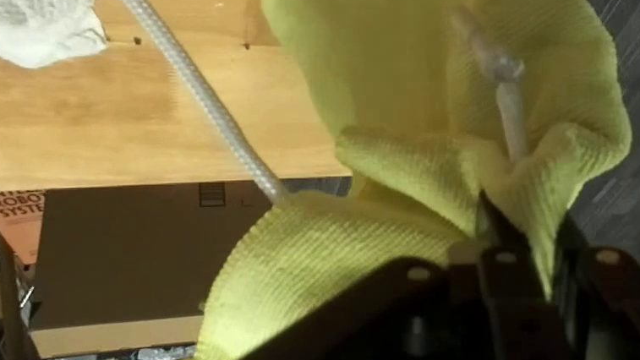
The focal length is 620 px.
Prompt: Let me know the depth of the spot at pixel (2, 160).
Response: 47.3 centimetres.

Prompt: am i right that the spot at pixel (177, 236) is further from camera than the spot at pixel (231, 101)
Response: Yes.

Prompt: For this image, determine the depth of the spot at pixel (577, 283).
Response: 12.8 centimetres.

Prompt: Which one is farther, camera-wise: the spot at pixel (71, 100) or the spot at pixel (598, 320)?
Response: The spot at pixel (71, 100).

